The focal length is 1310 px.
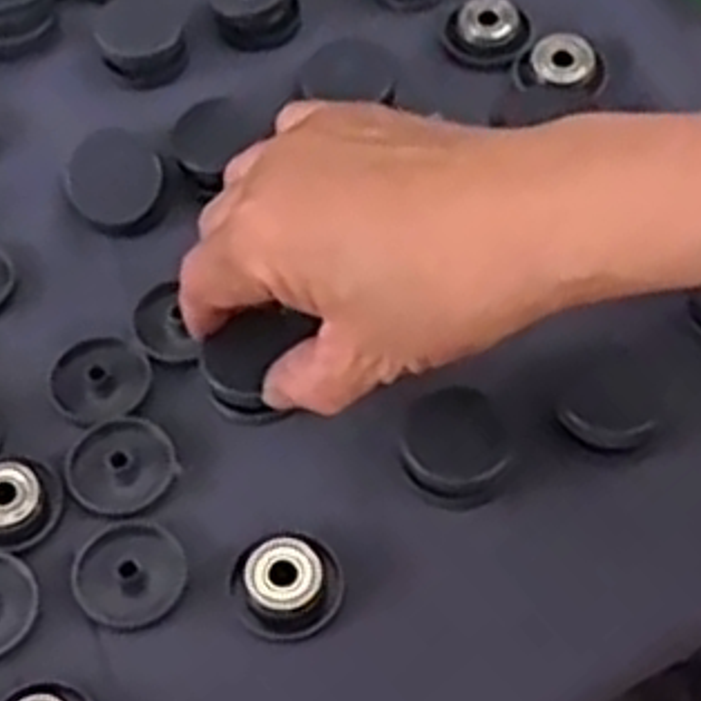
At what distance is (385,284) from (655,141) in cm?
7.5

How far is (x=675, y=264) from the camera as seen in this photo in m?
0.328

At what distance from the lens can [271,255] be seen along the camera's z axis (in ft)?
1.133

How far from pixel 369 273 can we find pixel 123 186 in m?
0.150

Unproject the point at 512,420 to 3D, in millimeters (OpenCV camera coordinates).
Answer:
(49, 21, 398)

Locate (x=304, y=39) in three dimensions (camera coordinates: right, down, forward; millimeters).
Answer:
(-18, -119, 510)

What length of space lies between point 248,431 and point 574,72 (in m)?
0.186

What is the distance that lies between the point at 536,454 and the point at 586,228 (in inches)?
3.71

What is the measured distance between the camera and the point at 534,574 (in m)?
0.393

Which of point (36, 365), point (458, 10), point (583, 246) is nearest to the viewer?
point (583, 246)

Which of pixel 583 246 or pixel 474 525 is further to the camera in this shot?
pixel 474 525

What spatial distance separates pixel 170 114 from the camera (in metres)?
0.477

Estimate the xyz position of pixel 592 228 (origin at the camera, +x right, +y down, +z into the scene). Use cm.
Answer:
(5.9, -3.0, 32.7)

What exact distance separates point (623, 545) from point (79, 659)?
16.6 cm

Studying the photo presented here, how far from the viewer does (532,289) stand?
332 mm

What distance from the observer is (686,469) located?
0.403 m

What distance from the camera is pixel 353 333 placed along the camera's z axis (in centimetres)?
35.6

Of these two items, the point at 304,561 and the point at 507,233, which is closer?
the point at 507,233

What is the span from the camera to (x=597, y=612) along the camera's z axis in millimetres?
391

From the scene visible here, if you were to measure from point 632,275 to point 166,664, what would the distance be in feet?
0.559

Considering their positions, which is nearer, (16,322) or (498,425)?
(498,425)

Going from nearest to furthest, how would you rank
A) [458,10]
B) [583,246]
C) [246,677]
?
[583,246], [246,677], [458,10]

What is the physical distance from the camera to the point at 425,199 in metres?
0.331
